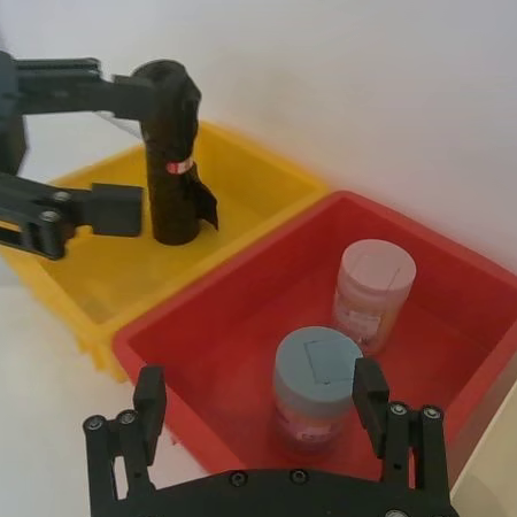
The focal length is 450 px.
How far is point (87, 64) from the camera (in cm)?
20.7
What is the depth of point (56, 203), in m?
0.15
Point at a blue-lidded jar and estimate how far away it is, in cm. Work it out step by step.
Location: (317, 385)
Edges: (301, 441), (325, 326)
Apparent span = sqrt((325 - 301)^2 + (441 - 326)^2) = 117 px
Physical span ≈ 6.8 cm
Depth = focal length * physical span / apparent span = 450 * 6.8 / 117 = 26.2 cm
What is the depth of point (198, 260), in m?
0.42
